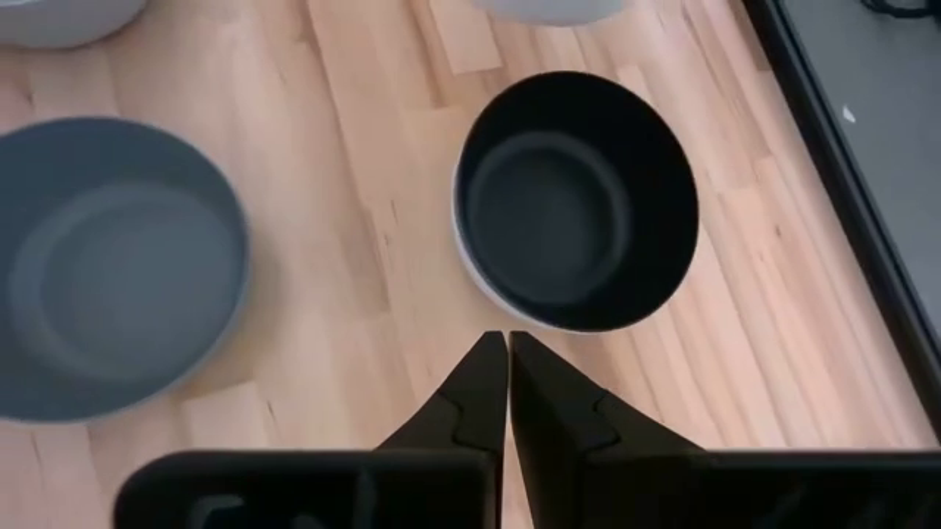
[INFO] fingertip distance (the black bowl at [577, 206]): 25.6cm
[INFO] remaining stroke from fingertips to the dark grey bowl at [125, 229]: 19.0cm
[INFO] measured fingertip distance to the light grey bowl at [40, 22]: 35.9cm
[INFO] the dark grey bowl at [125, 229] L/R of the jaws: left
